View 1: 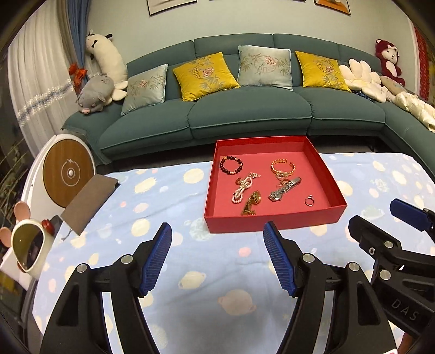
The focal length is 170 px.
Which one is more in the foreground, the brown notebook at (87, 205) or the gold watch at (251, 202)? The gold watch.
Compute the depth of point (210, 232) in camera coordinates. 28.7 cm.
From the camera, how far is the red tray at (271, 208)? 30.3 cm.
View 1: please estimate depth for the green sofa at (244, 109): 83.5 cm.
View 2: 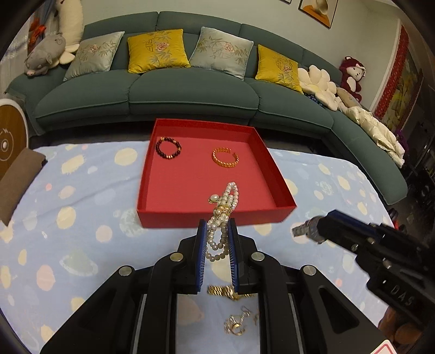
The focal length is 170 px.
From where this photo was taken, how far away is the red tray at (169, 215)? 20.7 cm.
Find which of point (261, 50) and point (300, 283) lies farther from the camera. Point (261, 50).
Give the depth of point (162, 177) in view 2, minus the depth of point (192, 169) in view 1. -13.3 cm.
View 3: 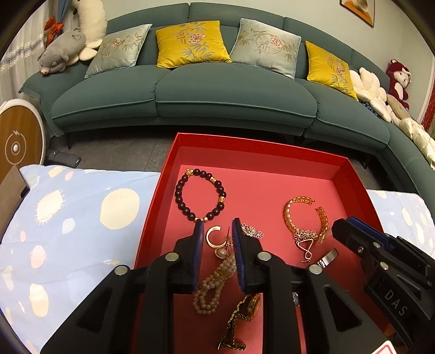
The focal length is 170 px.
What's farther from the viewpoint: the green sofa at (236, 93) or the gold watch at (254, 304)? The green sofa.
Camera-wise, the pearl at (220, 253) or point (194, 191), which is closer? The pearl at (220, 253).
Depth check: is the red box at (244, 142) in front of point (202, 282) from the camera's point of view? No.
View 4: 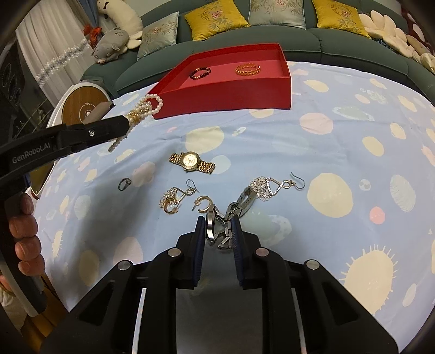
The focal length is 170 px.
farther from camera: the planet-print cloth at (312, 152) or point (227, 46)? Point (227, 46).
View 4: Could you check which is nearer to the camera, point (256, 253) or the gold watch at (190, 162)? Point (256, 253).
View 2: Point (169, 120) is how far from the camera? 35.0 cm.
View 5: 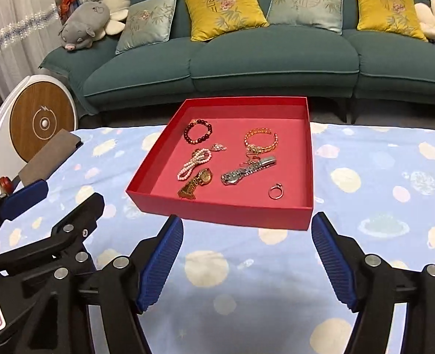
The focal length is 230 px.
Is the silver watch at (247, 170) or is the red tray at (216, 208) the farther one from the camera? The silver watch.
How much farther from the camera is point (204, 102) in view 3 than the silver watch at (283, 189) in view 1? 26.0 cm.
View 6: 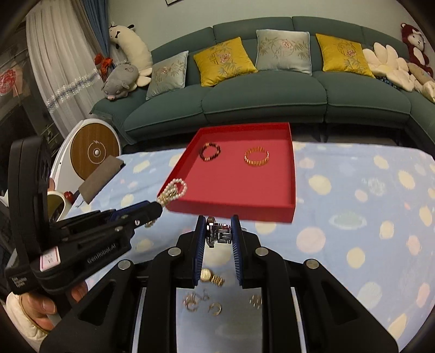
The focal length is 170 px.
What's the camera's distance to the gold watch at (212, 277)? 21.4 cm.
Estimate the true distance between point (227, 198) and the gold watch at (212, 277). 15.0 cm.
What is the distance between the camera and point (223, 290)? 19.7 cm.
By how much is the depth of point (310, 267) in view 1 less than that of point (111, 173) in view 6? 44.4 cm.
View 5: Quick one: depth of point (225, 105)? 42.5 cm.
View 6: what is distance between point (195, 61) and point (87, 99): 108.8 cm.
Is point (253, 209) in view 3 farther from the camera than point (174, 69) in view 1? No.
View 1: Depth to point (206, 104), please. 92.8 cm.
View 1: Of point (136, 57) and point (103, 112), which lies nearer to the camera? Point (103, 112).
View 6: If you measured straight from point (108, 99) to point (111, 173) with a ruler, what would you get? 99.9 cm.
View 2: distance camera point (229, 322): 16.3 cm.
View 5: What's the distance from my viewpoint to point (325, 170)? 30.9 cm.
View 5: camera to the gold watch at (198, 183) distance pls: 34.3 cm.
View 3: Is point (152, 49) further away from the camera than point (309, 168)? Yes.
